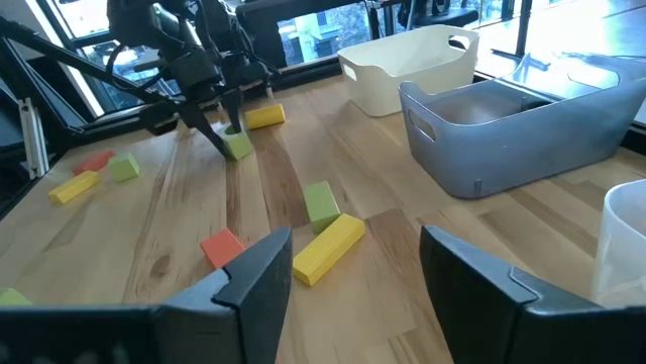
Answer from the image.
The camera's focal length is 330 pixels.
If you measured the yellow block at (333,243) with a tape, what would you get along its longest side? (in mm)
=> Roughly 75 millimeters
How wide do my fingers need to spread to hold the yellow block at (333,243)? (in mm)
=> Roughly 26 millimeters
